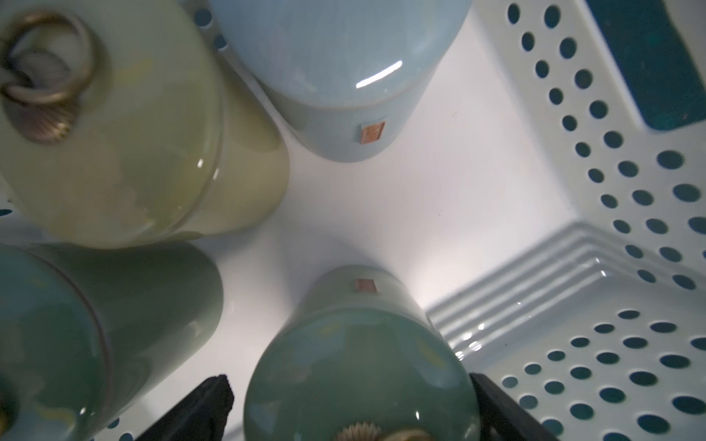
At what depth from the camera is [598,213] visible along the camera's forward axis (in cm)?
14.2

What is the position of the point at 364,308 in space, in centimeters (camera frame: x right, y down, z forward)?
(0.5, 2.1, 7.7)

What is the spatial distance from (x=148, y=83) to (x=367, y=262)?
126 millimetres

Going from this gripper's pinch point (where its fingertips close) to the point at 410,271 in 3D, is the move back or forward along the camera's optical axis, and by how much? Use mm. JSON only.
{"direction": "forward", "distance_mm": 64}

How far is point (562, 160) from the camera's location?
145mm

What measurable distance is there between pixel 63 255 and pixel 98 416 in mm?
56

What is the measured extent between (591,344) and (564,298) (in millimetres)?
28

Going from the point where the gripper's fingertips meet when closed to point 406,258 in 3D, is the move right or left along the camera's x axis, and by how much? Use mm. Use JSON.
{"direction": "right", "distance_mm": 37}

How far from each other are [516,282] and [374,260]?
0.09 meters

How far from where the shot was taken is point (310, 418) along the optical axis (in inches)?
2.84

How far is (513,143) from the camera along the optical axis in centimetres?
14.9

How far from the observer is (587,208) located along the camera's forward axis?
14.7 cm

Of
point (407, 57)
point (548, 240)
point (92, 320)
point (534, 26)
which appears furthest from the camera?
point (548, 240)

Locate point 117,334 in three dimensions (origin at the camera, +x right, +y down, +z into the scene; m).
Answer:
(-0.087, 0.034, 0.092)

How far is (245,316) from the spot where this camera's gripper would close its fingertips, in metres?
0.10

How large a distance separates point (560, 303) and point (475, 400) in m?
0.12

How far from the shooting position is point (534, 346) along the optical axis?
0.15 metres

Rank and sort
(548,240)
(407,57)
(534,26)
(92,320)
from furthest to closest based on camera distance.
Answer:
(548,240), (534,26), (92,320), (407,57)

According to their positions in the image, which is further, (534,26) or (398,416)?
(534,26)

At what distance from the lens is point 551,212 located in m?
0.15

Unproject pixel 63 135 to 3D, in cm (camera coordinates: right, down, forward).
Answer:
(-7.3, -2.4, 6.3)

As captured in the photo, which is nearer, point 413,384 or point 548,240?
point 413,384

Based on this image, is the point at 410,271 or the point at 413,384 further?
the point at 410,271

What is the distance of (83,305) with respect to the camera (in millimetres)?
87

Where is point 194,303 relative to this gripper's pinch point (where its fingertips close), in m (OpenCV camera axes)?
(-0.086, -0.016, 0.042)

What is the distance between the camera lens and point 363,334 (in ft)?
0.24
